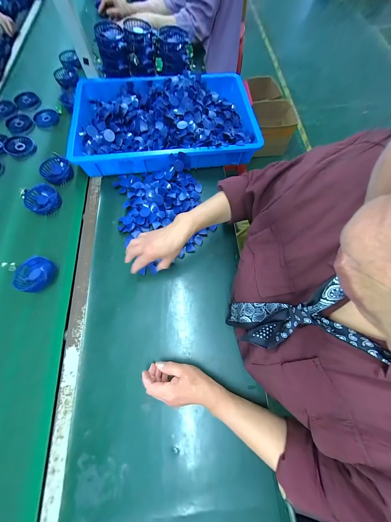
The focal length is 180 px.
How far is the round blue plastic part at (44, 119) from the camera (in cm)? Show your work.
Opposite edges: (32, 118), (59, 118)
Physical size: about 10.2 cm
Size in the image = 59 - 32 = 27 px
Depth = focal length * physical size / size in the image = 180 * 10.2 / 27 = 68.0 cm
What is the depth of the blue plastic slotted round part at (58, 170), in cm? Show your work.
Opposite edges: (39, 170), (73, 171)
Physical size: about 11.3 cm
Size in the image = sqrt((73 - 39)^2 + (171 - 170)^2) = 34 px
Depth = focal length * physical size / size in the image = 180 * 11.3 / 34 = 59.8 cm
